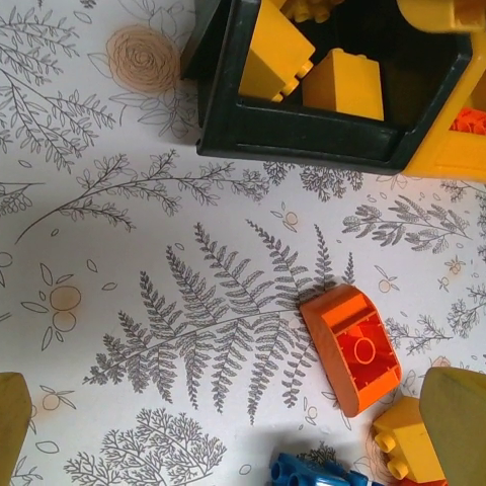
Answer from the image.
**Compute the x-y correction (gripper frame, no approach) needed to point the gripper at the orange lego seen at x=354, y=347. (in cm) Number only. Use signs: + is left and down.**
-6.7, 6.2

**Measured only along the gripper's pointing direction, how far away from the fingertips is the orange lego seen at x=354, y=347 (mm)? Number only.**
86

